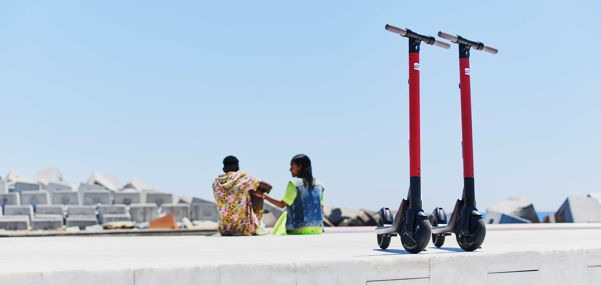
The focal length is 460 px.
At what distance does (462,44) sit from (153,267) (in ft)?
8.82

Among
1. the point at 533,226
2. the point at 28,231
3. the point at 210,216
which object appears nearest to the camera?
the point at 533,226

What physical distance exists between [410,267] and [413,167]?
831 mm

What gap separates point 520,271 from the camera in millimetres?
2701

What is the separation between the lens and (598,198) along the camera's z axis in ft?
49.0

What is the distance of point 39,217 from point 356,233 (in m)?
10.4

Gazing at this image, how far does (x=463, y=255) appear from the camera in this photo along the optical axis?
8.47ft

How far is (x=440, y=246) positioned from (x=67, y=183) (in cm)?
1579

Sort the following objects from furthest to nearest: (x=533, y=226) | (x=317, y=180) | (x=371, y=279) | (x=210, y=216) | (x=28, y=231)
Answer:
(x=210, y=216), (x=28, y=231), (x=533, y=226), (x=317, y=180), (x=371, y=279)

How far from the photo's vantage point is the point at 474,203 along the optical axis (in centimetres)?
312

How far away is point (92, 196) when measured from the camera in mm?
14023

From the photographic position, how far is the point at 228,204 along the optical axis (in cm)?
630

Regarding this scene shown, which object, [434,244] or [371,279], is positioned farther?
[434,244]

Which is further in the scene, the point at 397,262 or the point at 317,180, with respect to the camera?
the point at 317,180

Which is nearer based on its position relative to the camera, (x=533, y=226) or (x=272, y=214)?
(x=533, y=226)

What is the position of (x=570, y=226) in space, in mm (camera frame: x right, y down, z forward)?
(5102, 1590, 8703)

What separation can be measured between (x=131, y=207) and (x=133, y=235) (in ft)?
15.8

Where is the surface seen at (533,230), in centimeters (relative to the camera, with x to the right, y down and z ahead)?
(392, 149, 775)

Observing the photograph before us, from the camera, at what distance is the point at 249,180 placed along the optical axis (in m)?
6.24

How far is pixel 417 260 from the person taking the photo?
2445mm

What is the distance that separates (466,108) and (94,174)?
16931 mm

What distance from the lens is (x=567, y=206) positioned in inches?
482

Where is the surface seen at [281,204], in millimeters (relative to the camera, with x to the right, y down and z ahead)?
(-252, 834, 6227)
